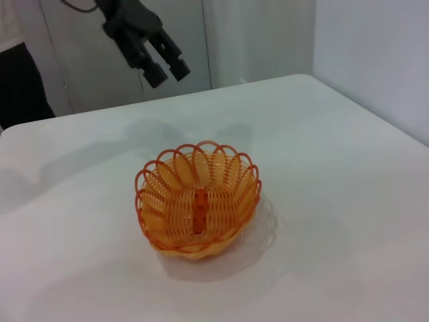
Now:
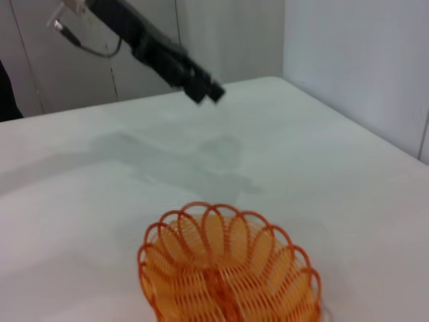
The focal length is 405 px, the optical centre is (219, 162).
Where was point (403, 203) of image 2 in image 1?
out of view
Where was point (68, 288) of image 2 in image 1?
[90, 300]
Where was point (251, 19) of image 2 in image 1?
[280, 13]
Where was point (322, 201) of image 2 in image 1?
[356, 210]
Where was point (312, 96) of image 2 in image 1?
[344, 95]
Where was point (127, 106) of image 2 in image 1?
[152, 105]
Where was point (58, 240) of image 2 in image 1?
[81, 247]
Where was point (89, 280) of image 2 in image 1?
[112, 291]
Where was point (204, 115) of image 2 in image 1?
[231, 114]
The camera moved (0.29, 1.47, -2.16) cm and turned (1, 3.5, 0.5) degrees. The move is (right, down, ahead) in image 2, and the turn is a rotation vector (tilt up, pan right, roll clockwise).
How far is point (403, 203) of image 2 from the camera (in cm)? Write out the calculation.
In image 1: out of view, so can't triangulate
Depth by eye ≈ 50.2 cm
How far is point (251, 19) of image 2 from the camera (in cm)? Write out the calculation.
In image 1: (280, 13)
Lens distortion: small
Corrected for the turn = (280, 13) rotated by (-1, -3.5, -0.5) degrees = (253, 22)
Parallax in y = 22 - 19 = 3 px, too small to triangulate
Depth by eye ≈ 104.0 cm
